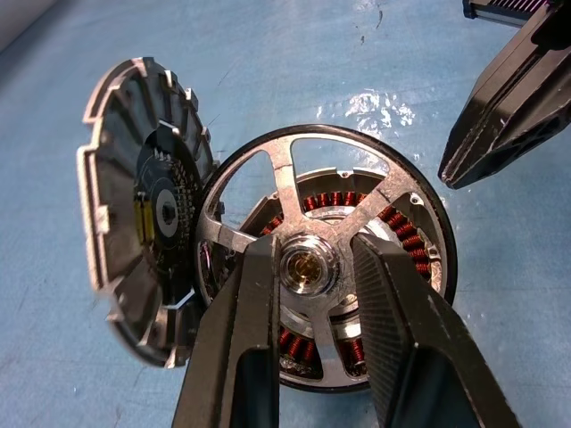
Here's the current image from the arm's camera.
### Between point 533,86 and the spoked rotor @ 309,241, how far is it?
9.2 cm.

### Camera-to-point 286,297 range?
10.7 cm.

### how far away is point 535,199 from the camera in this shot
16.7 cm.

### In this picture, how far from the camera is the spoked rotor @ 309,241?
10.4 cm.

### From point 286,297, how far is point 2,349?
20.1 cm.

### In terms of distance from the camera, by what margin does point 271,17 exceed point 533,86?
23.1 cm.

### Any idea how far point 535,199 is from point 112,193?
18.2 cm.

